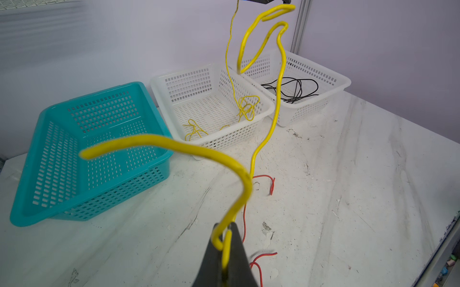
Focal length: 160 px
Could you tell me the width of the white basket at (194, 93)? Answer: 26.3 cm
distance from camera to the teal basket at (69, 187)? Answer: It's about 35.8 cm away.
